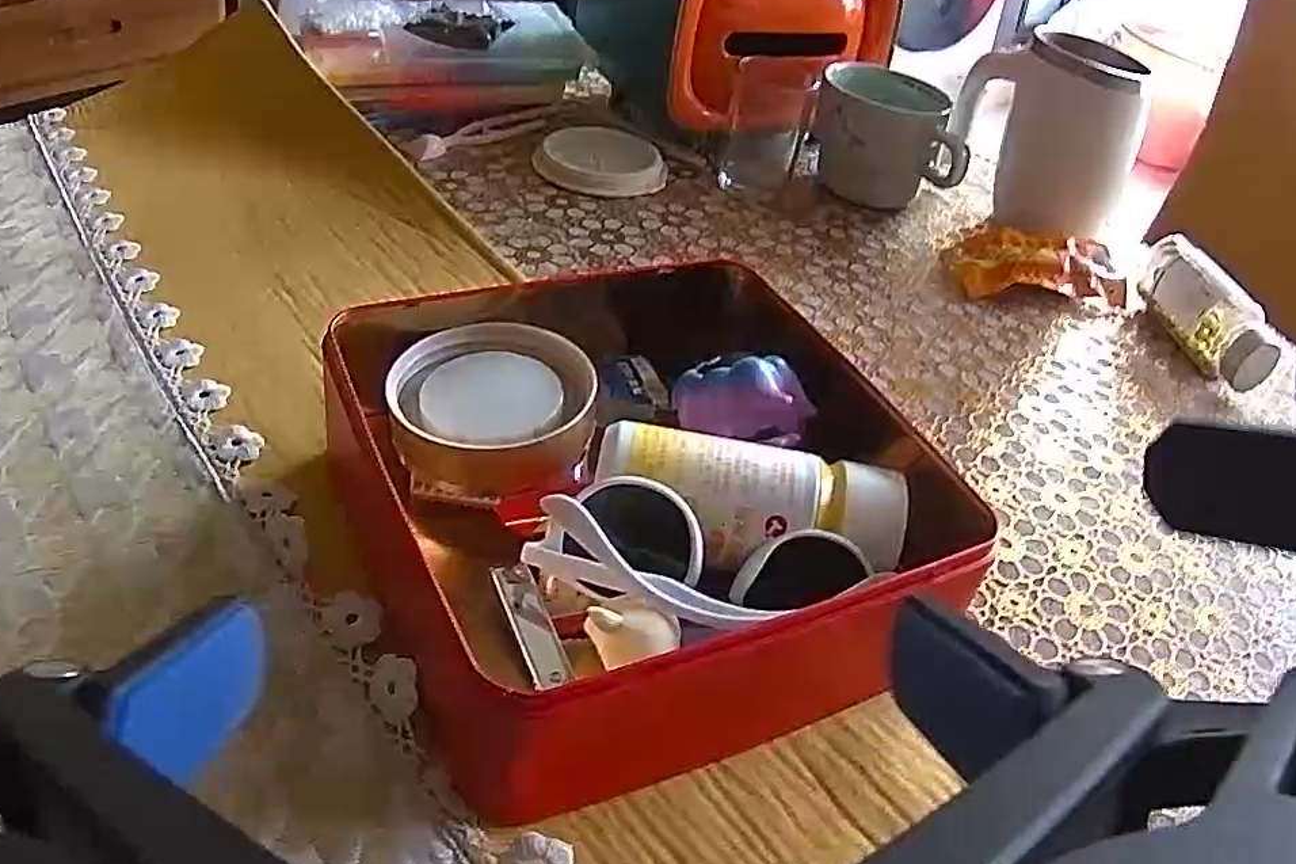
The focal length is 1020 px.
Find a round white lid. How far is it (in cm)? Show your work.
Position in the image: (590, 159)
Opposite edges: (533, 162), (663, 162)
Apparent span = 663 − 533 = 130 px
True span ≈ 8.2 cm
Depth = focal length × true span / apparent span = 1020 × 8.2 / 130 = 64.3 cm
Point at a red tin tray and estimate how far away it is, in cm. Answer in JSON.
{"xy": [530, 753], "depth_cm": 25.2}
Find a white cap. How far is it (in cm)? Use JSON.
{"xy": [869, 502], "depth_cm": 33.0}
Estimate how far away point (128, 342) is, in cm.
44.2
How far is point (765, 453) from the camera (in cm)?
34.0
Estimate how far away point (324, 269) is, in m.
0.511
